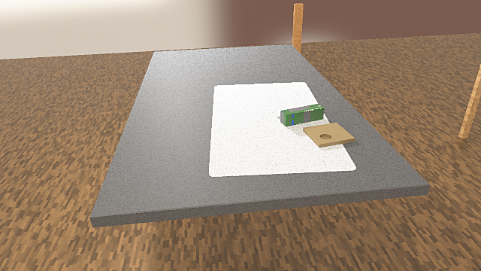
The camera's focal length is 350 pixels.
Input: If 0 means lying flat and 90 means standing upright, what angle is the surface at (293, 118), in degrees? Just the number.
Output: 90
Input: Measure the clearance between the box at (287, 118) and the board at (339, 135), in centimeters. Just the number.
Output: 4.0
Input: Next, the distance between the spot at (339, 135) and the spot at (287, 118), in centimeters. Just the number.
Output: 14.8
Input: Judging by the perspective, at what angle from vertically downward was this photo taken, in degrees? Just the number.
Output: 61
